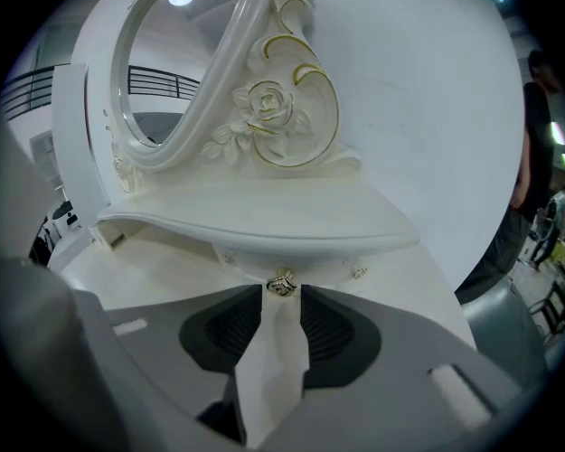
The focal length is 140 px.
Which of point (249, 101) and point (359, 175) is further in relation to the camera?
point (359, 175)

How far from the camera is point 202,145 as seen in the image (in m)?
0.194

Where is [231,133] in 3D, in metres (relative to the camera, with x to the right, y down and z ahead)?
(-0.078, -0.141, 0.178)

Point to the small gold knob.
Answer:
[282, 285]

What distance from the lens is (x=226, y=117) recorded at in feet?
0.541

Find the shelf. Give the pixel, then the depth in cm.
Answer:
[265, 224], 9.8 cm

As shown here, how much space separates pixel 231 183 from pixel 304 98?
0.162 metres

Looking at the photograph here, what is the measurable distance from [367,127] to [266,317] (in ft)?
0.912

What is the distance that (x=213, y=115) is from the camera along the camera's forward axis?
0.158 metres

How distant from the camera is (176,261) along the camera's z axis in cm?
21.4

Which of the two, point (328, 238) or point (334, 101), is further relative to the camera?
point (334, 101)

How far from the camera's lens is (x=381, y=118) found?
137 mm

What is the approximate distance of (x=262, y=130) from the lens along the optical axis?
15.7cm

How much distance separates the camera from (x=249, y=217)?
0.109 meters

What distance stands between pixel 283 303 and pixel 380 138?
259mm

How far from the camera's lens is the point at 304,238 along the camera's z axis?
9.0 centimetres

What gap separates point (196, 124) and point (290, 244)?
9.31 inches

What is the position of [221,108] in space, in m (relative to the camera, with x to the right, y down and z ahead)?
(-0.091, -0.173, 0.152)

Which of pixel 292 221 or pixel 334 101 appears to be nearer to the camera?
pixel 292 221
